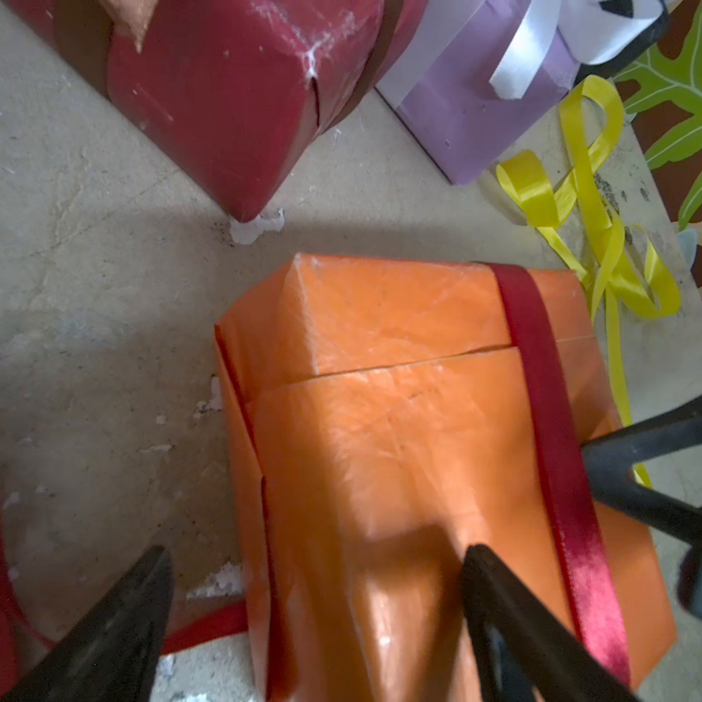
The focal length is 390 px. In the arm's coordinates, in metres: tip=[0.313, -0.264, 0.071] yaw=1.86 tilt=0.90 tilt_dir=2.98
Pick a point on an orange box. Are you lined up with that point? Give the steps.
Orange box: at (381, 437)
Going straight down, the gripper lands at: (322, 570)
Offset right in the picture ~ 0.005 m
Offset up in the picture ~ 0.028 m
Picture right, in the arm's axes = (cos(yaw), sin(yaw)) = (cos(1.86), sin(1.86)) = (-0.285, 0.958)
Picture up, in the arm's axes = (-sin(yaw), cos(yaw)) = (-0.958, -0.285)
Move = offset right * picture right + offset up * picture up = 0.005 * (-0.285, 0.958) + 0.028 * (-0.958, -0.285) = (-0.028, -0.003) m
Target = tip + move = (0.313, -0.264) + (-0.028, -0.003) = (0.285, -0.267) m
Distance to move = sqrt((-0.028)**2 + (-0.003)**2) = 0.028 m
Lined up (within 0.02 m)? 0.028 >= 0.02, so no
